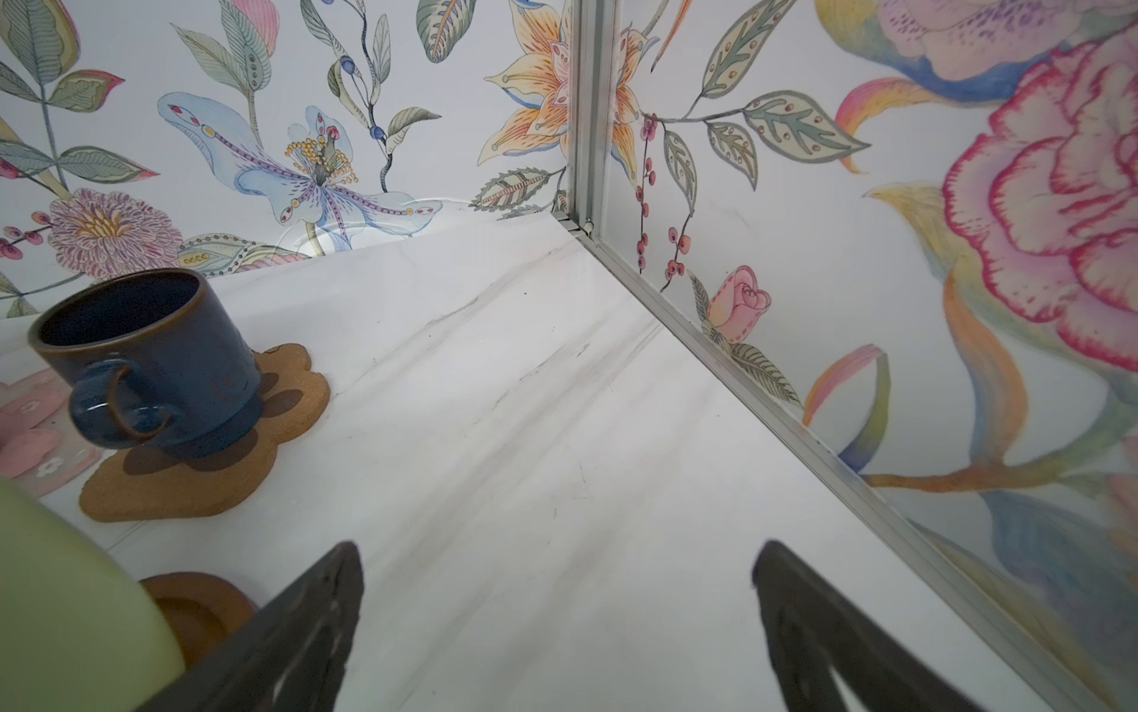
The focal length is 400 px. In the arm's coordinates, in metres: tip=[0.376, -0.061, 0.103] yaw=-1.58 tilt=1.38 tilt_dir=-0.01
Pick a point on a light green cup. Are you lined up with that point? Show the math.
Light green cup: pixel (89, 646)
Where the gripper would land if it went straight down: (552, 685)
Offset right in the image ≈ -0.122 m
Offset up in the image ≈ -0.007 m (as if seen from straight overhead; perspective puts the point's pixel above the landing spot)
Image right, in the arm's axes = (cos(yaw), sin(yaw)) = (cos(-1.58), sin(-1.58)) = (-0.009, -1.000)
Image up, in the arm's axes = (-sin(yaw), cos(yaw)) = (1.000, -0.009)
Move = offset right × image right + offset up × image up = -0.122 × (-0.009, -1.000) + (-0.007) × (1.000, -0.009) = (-0.006, 0.122) m
New position = tip + move = (0.376, -0.061) + (-0.006, 0.122) = (0.370, 0.061) m
Length of the move = √((-0.006)² + 0.122²) = 0.122 m
Lined up (within 0.02 m)? 0.122 ≥ 0.02, so no
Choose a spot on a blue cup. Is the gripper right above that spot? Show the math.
Blue cup: pixel (144, 342)
Where the gripper would land if it went straight down: (552, 685)
Offset right in the image ≈ -0.176 m
Offset up in the image ≈ 0.092 m
Image right, in the arm's axes = (cos(yaw), sin(yaw)) = (cos(-1.58), sin(-1.58)) = (-0.009, -1.000)
Image up, in the arm's axes = (-sin(yaw), cos(yaw)) = (1.000, -0.009)
Move = offset right × image right + offset up × image up = -0.176 × (-0.009, -1.000) + 0.092 × (1.000, -0.009) = (0.094, 0.175) m
New position = tip + move = (0.376, -0.061) + (0.094, 0.175) = (0.470, 0.114) m
Length of the move = √(0.094² + 0.175²) = 0.199 m
Lined up (within 0.02 m)? 0.199 ≥ 0.02, so no
